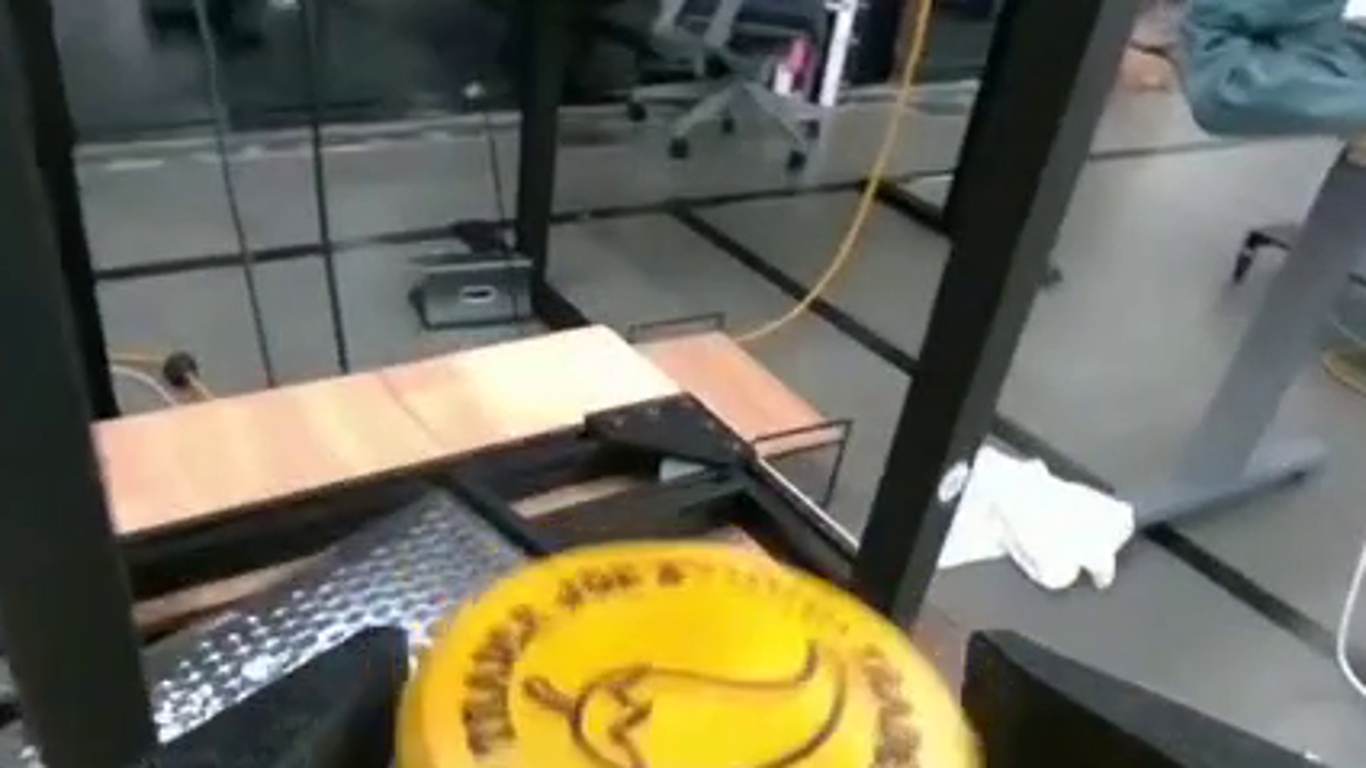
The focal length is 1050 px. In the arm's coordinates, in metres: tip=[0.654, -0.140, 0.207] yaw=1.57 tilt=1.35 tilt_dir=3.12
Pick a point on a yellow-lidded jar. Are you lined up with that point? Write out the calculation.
Yellow-lidded jar: pixel (692, 763)
Spot straight below the gripper: (698, 669)
Offset right in the picture ≈ -0.004 m
Offset up in the picture ≈ -0.026 m
Picture right, in the arm's axes = (cos(yaw), sin(yaw)) = (cos(1.57), sin(1.57)) = (0.001, 1.000)
Picture up, in the arm's axes = (-sin(yaw), cos(yaw)) = (-1.000, 0.001)
Move = offset right × picture right + offset up × picture up = -0.004 × (0.001, 1.000) + (-0.026) × (-1.000, 0.001) = (0.026, -0.004) m
New position = tip + move = (0.654, -0.140) + (0.026, -0.004) = (0.680, -0.144) m
Length of the move = √(0.026² + (-0.004)²) = 0.026 m
Lined up (within 0.02 m)? 0.026 ≥ 0.02, so no
